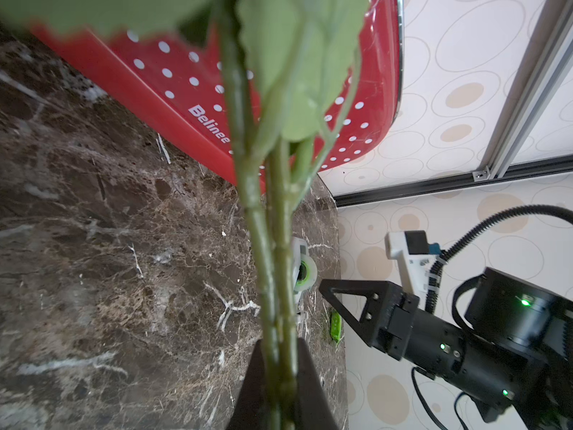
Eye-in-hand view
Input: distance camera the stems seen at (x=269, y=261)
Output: 2.5 in
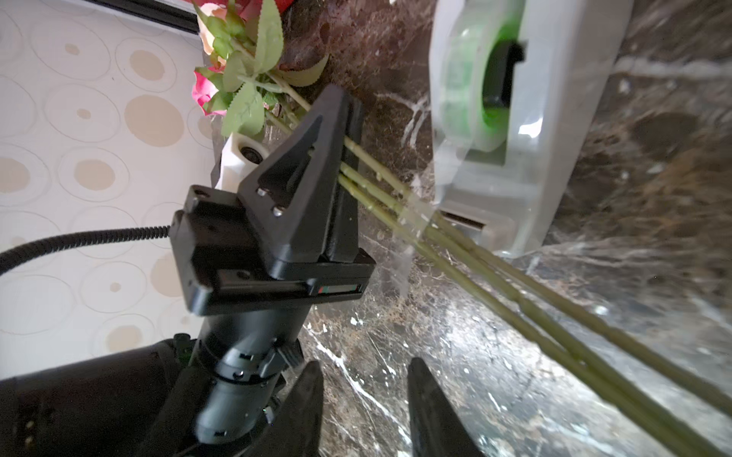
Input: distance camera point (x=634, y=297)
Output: 4.2 in
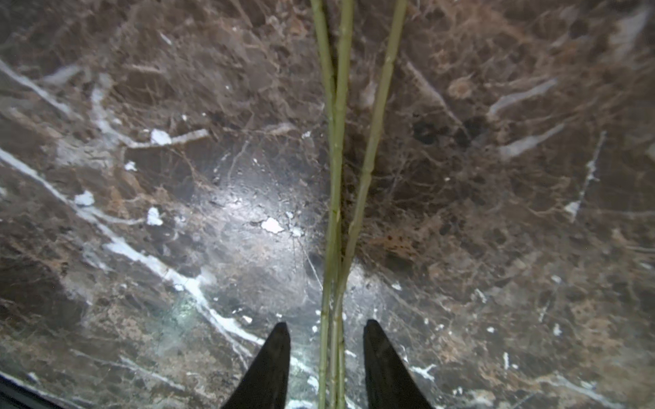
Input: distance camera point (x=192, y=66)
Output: 3.8 in
